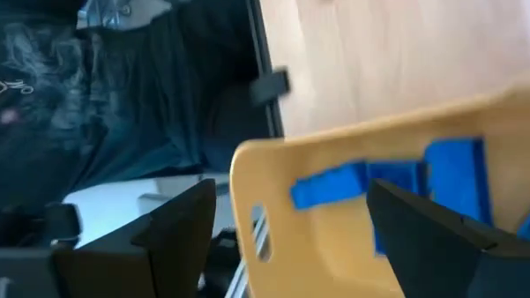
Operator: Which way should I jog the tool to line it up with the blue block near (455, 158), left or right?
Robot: right
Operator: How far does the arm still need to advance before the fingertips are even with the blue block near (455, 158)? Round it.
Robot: 4 cm
